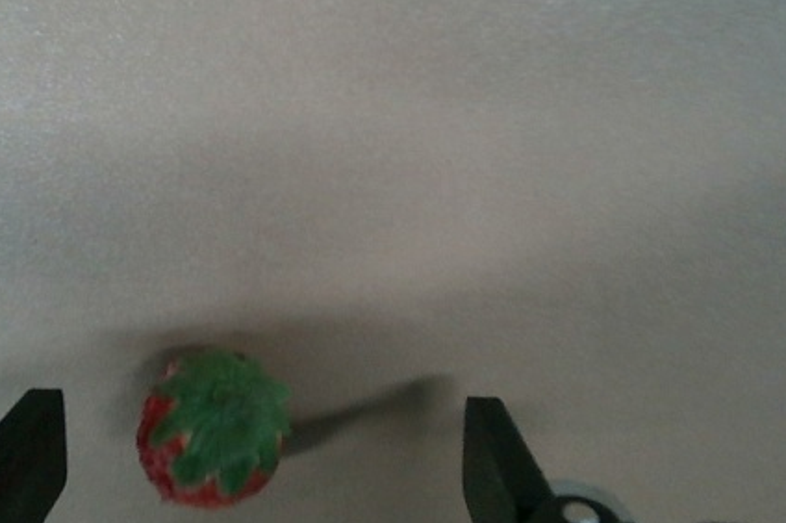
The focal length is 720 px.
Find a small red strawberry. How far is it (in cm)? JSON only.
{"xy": [212, 436], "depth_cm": 14.0}
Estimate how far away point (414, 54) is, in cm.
14.9
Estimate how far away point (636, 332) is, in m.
0.15
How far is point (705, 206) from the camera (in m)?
0.15
